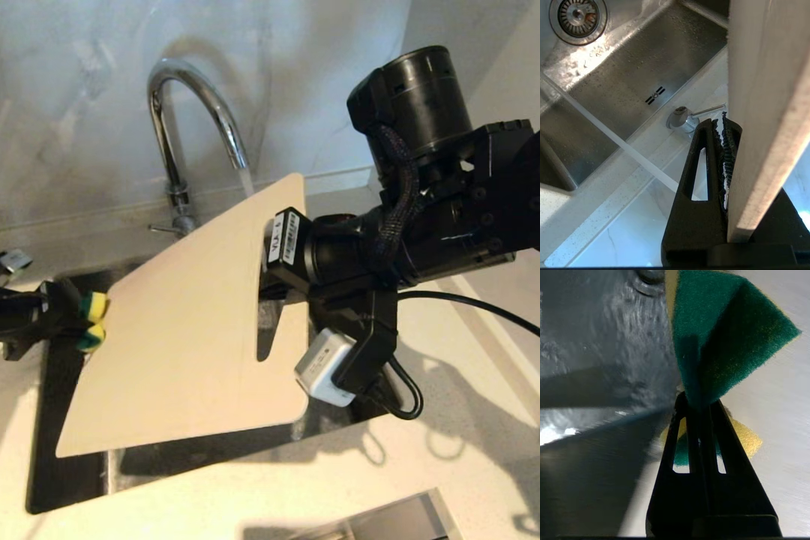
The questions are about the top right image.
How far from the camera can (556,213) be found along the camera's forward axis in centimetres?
45.3

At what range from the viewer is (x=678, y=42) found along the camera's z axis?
571mm

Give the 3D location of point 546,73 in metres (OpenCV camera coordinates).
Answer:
(-0.263, -0.127, 0.518)

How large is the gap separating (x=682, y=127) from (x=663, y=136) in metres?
0.096

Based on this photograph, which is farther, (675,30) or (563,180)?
(675,30)

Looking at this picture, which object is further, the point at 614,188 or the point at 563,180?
the point at 614,188

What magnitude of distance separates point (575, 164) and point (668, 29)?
1.236 feet

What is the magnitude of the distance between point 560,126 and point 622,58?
0.207 metres

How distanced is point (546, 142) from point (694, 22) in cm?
43.4

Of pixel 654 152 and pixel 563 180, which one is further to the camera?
pixel 654 152

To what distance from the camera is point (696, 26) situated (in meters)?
0.581

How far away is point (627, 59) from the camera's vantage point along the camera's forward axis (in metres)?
0.574

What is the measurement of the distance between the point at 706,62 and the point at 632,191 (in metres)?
0.334

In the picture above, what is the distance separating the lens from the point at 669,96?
52.5 centimetres

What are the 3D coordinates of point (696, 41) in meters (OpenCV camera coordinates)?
(0.049, -0.220, 0.564)

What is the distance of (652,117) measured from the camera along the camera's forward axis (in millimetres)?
517

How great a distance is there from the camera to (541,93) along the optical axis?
533 mm

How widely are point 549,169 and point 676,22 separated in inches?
17.13

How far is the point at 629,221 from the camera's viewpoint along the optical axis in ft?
1.709

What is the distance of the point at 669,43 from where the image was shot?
0.574m

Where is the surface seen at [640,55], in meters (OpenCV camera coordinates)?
(-0.079, -0.186, 0.573)
